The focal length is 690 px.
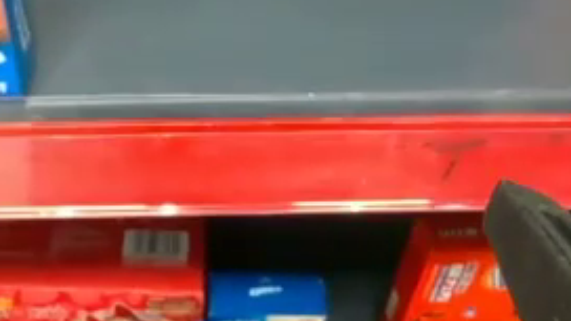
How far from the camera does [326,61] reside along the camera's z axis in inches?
12.33

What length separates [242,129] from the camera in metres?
0.28

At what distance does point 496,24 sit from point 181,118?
6.55 inches

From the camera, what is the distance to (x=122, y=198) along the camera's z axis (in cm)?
27.6

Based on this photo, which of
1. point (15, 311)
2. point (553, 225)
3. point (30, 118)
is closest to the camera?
point (553, 225)

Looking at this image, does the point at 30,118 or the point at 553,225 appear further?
the point at 30,118

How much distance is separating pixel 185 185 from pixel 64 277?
11.04 inches

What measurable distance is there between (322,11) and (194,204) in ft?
0.40

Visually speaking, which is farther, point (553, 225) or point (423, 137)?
point (423, 137)

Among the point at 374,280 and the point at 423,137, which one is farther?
the point at 374,280

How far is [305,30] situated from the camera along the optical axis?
0.33m

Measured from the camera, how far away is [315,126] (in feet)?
0.93

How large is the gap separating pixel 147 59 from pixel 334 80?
0.08 metres

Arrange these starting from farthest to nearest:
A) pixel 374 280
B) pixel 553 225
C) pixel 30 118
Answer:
pixel 374 280 → pixel 30 118 → pixel 553 225

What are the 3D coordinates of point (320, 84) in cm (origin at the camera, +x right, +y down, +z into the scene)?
(1.3, -3.1, 29.8)

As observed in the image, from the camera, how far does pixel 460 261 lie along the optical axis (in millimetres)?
558

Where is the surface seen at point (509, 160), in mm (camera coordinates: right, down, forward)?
(90, 1, 306)

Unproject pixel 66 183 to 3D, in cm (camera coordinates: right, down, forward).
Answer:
(-8.8, 0.9, 26.8)

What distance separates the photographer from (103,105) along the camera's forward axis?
0.27 meters

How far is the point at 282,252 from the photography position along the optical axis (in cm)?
72.2

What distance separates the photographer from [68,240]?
54.3cm

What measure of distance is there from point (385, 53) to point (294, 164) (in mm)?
75

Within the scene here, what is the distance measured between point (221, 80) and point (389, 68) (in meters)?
0.07
